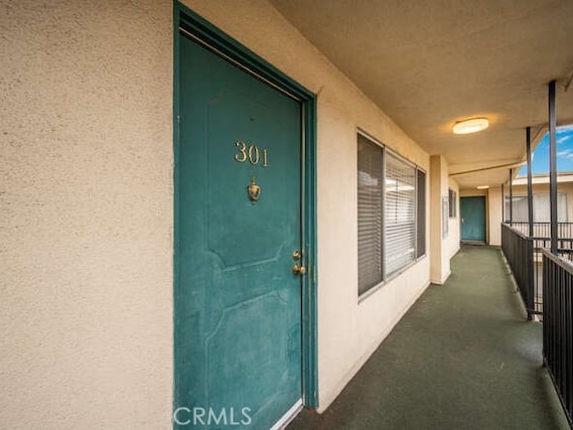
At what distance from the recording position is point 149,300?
0.93 m

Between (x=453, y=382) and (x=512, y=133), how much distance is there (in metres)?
3.57

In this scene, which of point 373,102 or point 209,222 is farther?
point 373,102

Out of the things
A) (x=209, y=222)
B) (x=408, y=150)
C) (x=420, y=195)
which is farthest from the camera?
(x=420, y=195)

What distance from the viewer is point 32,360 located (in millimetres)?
699

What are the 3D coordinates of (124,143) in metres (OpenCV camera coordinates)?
(-0.52, -0.23, 0.87)

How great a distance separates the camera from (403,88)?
2.43 metres

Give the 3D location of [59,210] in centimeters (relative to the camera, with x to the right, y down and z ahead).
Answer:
(-62, -1, 75)

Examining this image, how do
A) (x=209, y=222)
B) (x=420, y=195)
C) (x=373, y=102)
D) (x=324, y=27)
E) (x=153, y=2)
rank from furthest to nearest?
(x=420, y=195), (x=373, y=102), (x=324, y=27), (x=209, y=222), (x=153, y=2)

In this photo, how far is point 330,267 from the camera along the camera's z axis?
197cm

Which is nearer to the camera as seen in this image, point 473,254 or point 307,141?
point 307,141

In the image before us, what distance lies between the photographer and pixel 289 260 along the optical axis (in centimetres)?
171

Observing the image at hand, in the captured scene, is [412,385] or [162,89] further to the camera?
[412,385]

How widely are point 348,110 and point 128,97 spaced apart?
71.6 inches

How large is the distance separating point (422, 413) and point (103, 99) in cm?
246

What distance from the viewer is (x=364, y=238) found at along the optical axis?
264 cm

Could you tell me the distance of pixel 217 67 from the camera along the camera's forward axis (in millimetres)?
1275

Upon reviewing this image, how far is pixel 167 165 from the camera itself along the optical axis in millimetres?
983

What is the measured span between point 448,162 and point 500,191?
24.5ft

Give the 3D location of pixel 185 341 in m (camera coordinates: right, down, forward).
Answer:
(-0.43, 0.54, 1.15)

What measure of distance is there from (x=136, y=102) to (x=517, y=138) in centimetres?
514

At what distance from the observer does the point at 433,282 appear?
5120mm

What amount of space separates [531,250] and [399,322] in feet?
6.75
